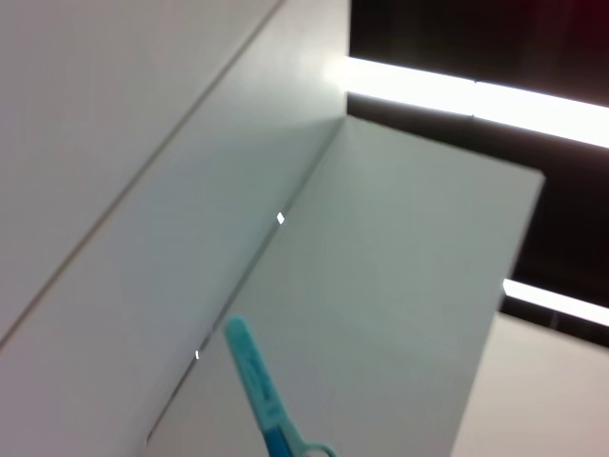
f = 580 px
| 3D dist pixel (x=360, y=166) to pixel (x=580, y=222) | 2.8 m |
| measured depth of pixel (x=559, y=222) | 3.5 m |
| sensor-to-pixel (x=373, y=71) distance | 3.6 m |
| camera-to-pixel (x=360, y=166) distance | 1.1 m |
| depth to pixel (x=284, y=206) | 1.1 m |
